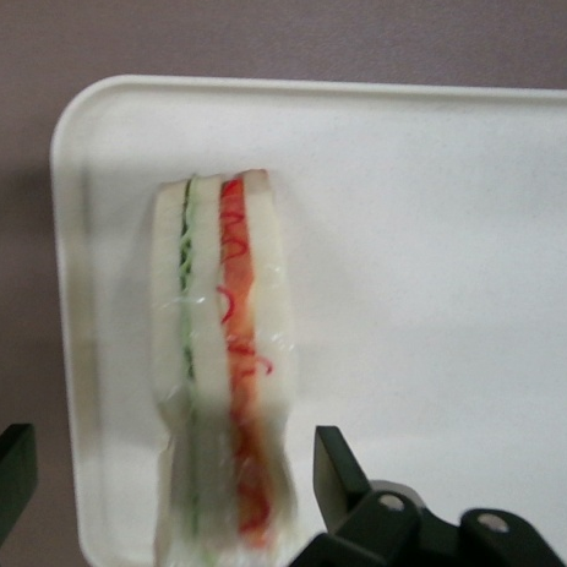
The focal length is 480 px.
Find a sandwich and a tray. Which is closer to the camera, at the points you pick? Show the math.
Sandwich: pixel (223, 358), depth ≈ 15.4 cm
Tray: pixel (430, 224), depth ≈ 21.6 cm
Depths: 15.4 < 21.6
Answer: sandwich
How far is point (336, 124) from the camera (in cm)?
20.3
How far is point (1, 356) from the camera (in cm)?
24.0
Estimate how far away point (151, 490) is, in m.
0.259
